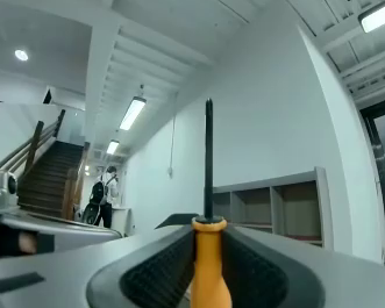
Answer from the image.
Prompt: Say the depth of the spot at [51, 101]. No need to be exact. Spell it out.
Response: four hundred seventy-nine centimetres

Prompt: Am I right that the screwdriver near [207, 280] is closer to the camera than the spot at [53, 169], or not? (yes/no)
Response: yes

Prompt: How far from the spot at [53, 169] is the spot at [179, 95]? No need to be exact. Spell it out.
Response: three hundred eighty-seven centimetres

